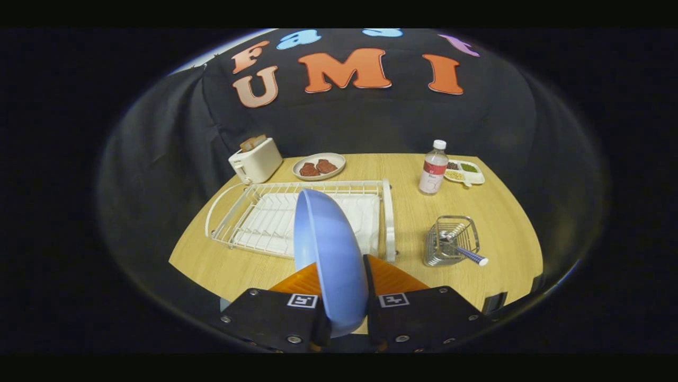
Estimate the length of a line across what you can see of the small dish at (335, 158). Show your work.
Actual size ≈ 19.5 cm
Opposite edges: (292, 170), (345, 163)
Apparent size = √((345 - 292)² + (170 - 163)²) = 53 px
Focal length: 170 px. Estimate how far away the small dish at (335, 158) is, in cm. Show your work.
Distance from the camera = focal length × actual size / apparent size = 170 × 19.5 / 53 = 62.5 cm
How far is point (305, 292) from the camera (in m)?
0.083
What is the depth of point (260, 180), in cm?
56.6
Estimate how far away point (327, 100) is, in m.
0.542
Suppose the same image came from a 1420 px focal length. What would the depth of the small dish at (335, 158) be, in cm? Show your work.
Distance from the camera = focal length × actual size / apparent size = 1420 × 19.5 / 53 = 522.5 cm
